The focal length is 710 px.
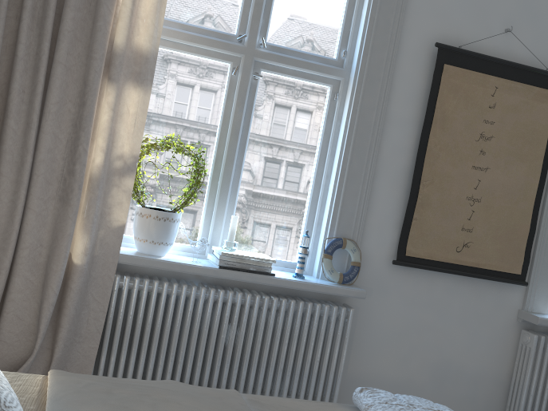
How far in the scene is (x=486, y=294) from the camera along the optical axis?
3.75 meters

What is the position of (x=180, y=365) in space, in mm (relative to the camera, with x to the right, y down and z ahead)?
(-427, 734, 3238)

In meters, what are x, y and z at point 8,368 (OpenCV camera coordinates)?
(-1.10, 0.67, 2.93)

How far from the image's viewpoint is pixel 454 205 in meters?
3.63

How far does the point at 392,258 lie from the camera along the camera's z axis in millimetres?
3609

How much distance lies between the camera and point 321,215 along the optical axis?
3.58 m

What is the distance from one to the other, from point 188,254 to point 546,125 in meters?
1.99

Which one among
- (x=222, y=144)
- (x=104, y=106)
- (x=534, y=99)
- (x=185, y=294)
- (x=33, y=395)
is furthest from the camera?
(x=534, y=99)

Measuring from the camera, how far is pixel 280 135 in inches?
140

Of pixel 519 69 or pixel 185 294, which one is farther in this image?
pixel 519 69

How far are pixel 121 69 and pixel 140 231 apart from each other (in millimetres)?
728

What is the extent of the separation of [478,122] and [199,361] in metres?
1.84

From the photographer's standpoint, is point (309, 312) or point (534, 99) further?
point (534, 99)

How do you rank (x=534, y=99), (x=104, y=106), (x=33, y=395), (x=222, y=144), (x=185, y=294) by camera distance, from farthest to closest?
(x=534, y=99), (x=222, y=144), (x=185, y=294), (x=104, y=106), (x=33, y=395)

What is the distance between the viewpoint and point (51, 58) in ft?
9.77

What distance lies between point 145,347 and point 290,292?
76 cm

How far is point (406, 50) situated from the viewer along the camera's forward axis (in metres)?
3.54

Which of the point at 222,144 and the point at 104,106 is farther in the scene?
the point at 222,144

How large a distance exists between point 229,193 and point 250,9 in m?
0.90

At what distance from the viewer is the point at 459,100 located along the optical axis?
3.58 m

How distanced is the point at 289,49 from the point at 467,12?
37.0 inches

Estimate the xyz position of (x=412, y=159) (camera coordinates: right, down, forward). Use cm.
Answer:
(71, -24, 360)

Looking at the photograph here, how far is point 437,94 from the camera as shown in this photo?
3554mm
